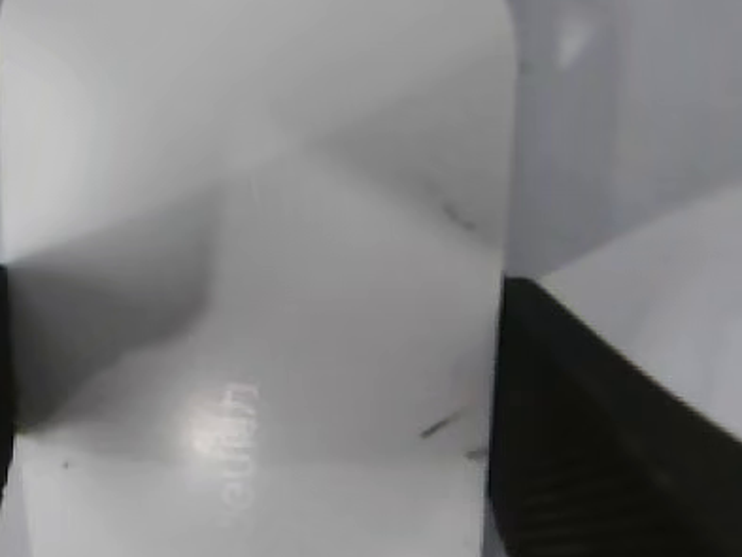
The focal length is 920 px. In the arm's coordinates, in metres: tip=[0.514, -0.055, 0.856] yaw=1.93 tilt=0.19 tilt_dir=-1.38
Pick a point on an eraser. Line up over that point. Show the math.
Eraser: pixel (250, 274)
Going straight down, the gripper lands at: (244, 338)
Error right in the picture ~ 0.002 m
Error up in the picture ~ 0.015 m
Picture right, in the arm's axes = (cos(yaw), sin(yaw)) = (cos(1.93), sin(1.93)) = (-0.352, 0.936)
Picture up, in the arm's axes = (-sin(yaw), cos(yaw)) = (-0.936, -0.352)
Move = error right * picture right + error up * picture up = 0.002 * (-0.352, 0.936) + 0.015 * (-0.936, -0.352) = (-0.015, -0.003) m
New position = tip + move = (0.514, -0.055) + (-0.015, -0.003) = (0.499, -0.058) m
Length of the move = sqrt((-0.015)**2 + (-0.003)**2) = 0.015 m
Lined up before moving (within 0.02 m)? 0.015 < 0.02, so yes
